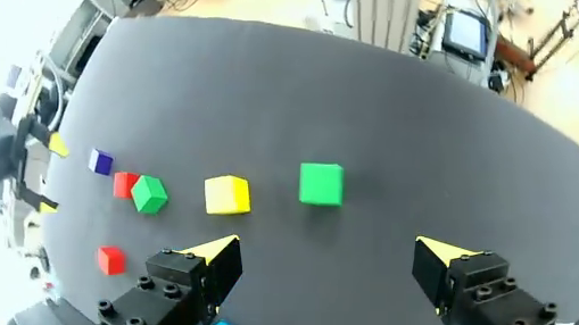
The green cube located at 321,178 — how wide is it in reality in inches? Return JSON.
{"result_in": 1.3}
